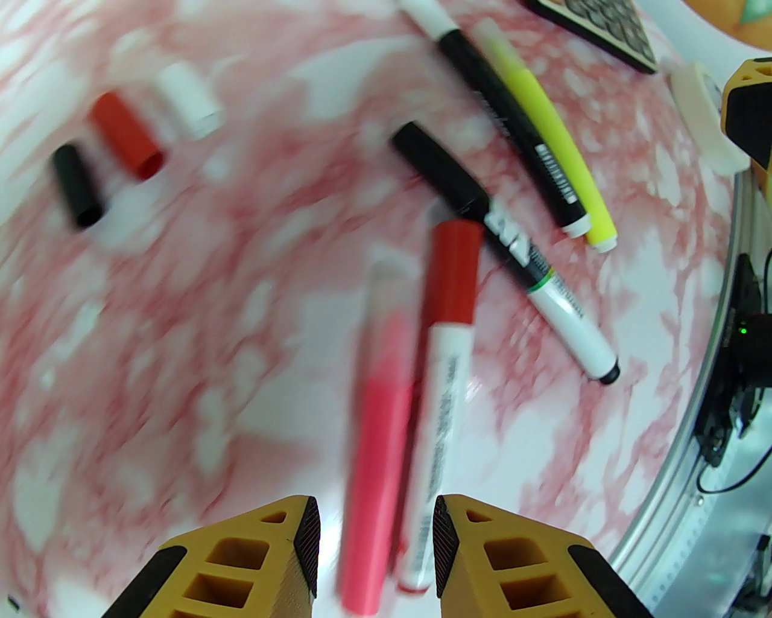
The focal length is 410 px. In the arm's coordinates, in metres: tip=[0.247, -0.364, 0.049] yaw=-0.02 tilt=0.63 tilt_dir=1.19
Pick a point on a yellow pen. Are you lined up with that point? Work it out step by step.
Yellow pen: pixel (546, 125)
Where the gripper would land if lowered straight down: (321, 456)
Gap right in the image ≈ 0.101 m
Gap up in the image ≈ 0.140 m
Image right, in the arm's axes = (cos(yaw), sin(yaw)) = (cos(-0.02), sin(-0.02)) = (1.000, -0.020)
Image up, in the arm's axes = (-sin(yaw), cos(yaw)) = (0.020, 1.000)
Move = gap right * image right + gap up * image up = 0.101 * (1.000, -0.020) + 0.140 * (0.020, 1.000) = (0.104, 0.138) m
Goal = tip + move = (0.247, -0.364) + (0.104, 0.138) = (0.351, -0.226) m
Distance to move = sqrt(0.104^2 + 0.138^2) = 0.173 m
Lined up (within 0.02 m)? 0.173 >= 0.02, so no
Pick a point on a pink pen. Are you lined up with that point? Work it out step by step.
Pink pen: pixel (377, 446)
Where the gripper would land if lowered straight down: (321, 456)
Gap right in the image ≈ 0.017 m
Gap up in the image ≈ 0.005 m
Image right, in the arm's axes = (cos(yaw), sin(yaw)) = (cos(-0.02), sin(-0.02)) = (1.000, -0.020)
Image up, in the arm's axes = (-sin(yaw), cos(yaw)) = (0.020, 1.000)
Move = gap right * image right + gap up * image up = 0.017 * (1.000, -0.020) + 0.005 * (0.020, 1.000) = (0.017, 0.005) m
Goal = tip + move = (0.247, -0.364) + (0.017, 0.005) = (0.264, -0.359) m
Distance to move = sqrt(0.017^2 + 0.005^2) = 0.018 m
Lined up (within 0.02 m)? 0.018 < 0.02, so yes
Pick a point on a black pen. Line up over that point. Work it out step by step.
Black pen: pixel (511, 133)
Where the gripper would land if lowered straight down: (321, 456)
Gap right in the image ≈ 0.080 m
Gap up in the image ≈ 0.132 m
Image right, in the arm's axes = (cos(yaw), sin(yaw)) = (cos(-0.02), sin(-0.02)) = (1.000, -0.020)
Image up, in the arm's axes = (-sin(yaw), cos(yaw)) = (0.020, 1.000)
Move = gap right * image right + gap up * image up = 0.080 * (1.000, -0.020) + 0.132 * (0.020, 1.000) = (0.083, 0.130) m
Goal = tip + move = (0.247, -0.364) + (0.083, 0.130) = (0.330, -0.234) m
Distance to move = sqrt(0.083^2 + 0.130^2) = 0.154 m
Already lined up (within 0.02 m)? 0.154 >= 0.02, so no
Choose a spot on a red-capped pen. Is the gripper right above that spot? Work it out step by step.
Red-capped pen: pixel (450, 337)
Where the gripper would land if lowered straight down: (321, 456)
Gap right in the image ≈ 0.042 m
Gap up in the image ≈ 0.041 m
Image right, in the arm's axes = (cos(yaw), sin(yaw)) = (cos(-0.02), sin(-0.02)) = (1.000, -0.020)
Image up, in the arm's axes = (-sin(yaw), cos(yaw)) = (0.020, 1.000)
Move = gap right * image right + gap up * image up = 0.042 * (1.000, -0.020) + 0.041 * (0.020, 1.000) = (0.043, 0.040) m
Goal = tip + move = (0.247, -0.364) + (0.043, 0.040) = (0.290, -0.324) m
Distance to move = sqrt(0.043^2 + 0.040^2) = 0.059 m
Lined up (within 0.02 m)? 0.059 >= 0.02, so no
